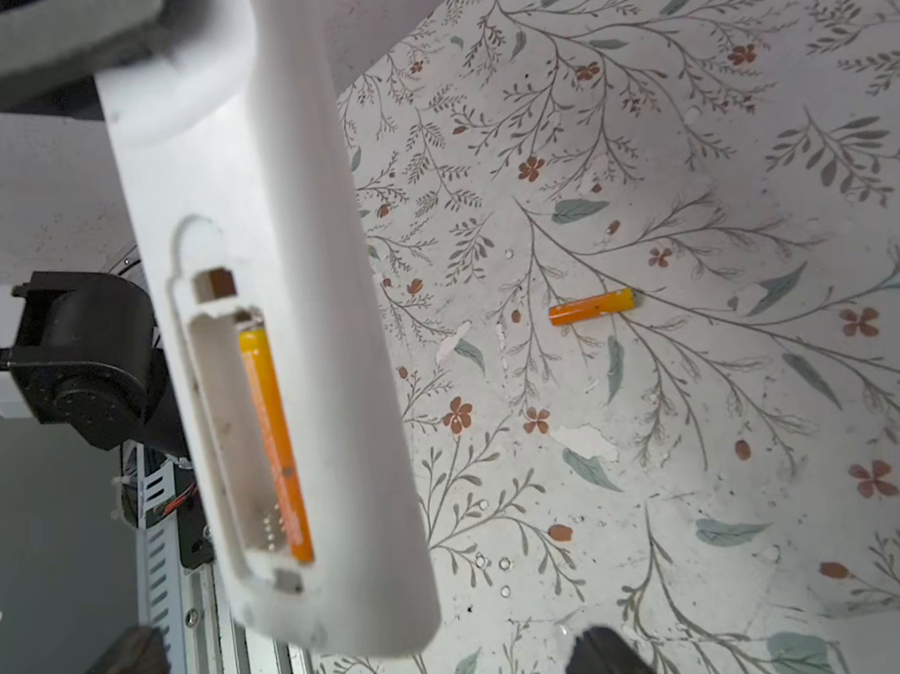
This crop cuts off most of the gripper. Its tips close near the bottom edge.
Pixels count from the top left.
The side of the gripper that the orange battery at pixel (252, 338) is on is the left.
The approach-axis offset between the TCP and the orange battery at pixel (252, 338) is 3.0 centimeters.
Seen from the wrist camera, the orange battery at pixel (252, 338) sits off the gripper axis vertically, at 4.1 centimeters up.
